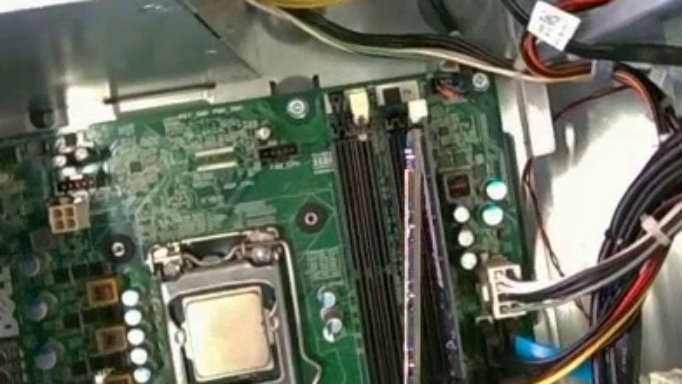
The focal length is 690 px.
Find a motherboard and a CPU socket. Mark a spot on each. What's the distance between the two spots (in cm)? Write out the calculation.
Motherboard: at (156, 308), depth ≈ 26.5 cm
CPU socket: at (225, 281), depth ≈ 26.3 cm
Difference across the image ≈ 2.9 cm
Depth difference = 26.5 − 26.3 = 0.2 cm
Straight-line distance = √(difference across the image² + depth difference²) = √(2.9² + 0.2²) = 2.9 cm
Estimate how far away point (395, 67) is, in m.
0.278
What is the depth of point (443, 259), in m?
0.251
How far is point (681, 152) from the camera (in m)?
0.220
